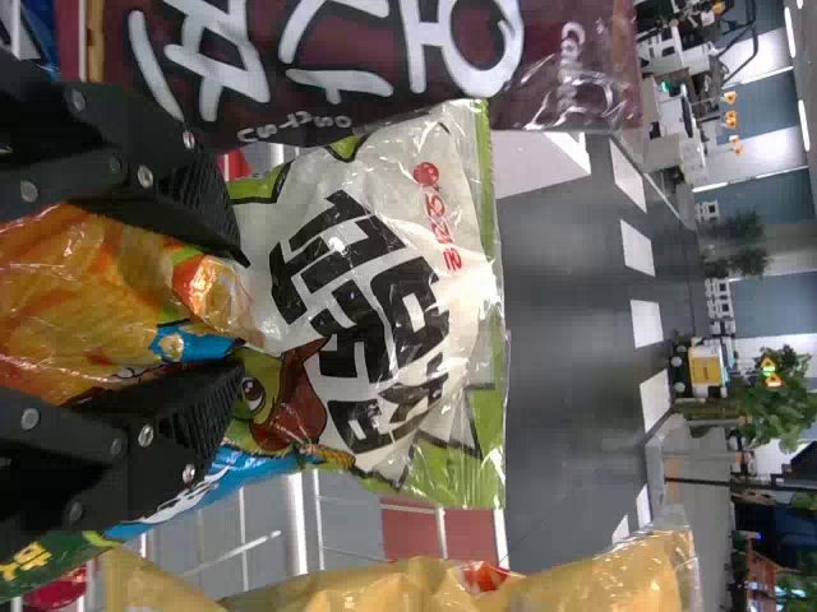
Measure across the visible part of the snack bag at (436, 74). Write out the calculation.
Real span: about 22.5 cm
Endpoints: (88, 74), (638, 74)
Span in pixels = 638 - 88 = 550 px
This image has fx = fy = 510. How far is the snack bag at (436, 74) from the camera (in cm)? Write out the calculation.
Distance from the camera = focal length * real span / span in pixels = 510 * 22.5 / 550 = 20.9 cm
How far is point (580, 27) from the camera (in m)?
0.20
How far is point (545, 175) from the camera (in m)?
2.21
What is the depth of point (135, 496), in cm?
11.3
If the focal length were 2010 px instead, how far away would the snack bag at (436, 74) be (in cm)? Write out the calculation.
Distance from the camera = focal length * real span / span in pixels = 2010 * 22.5 / 550 = 82.2 cm
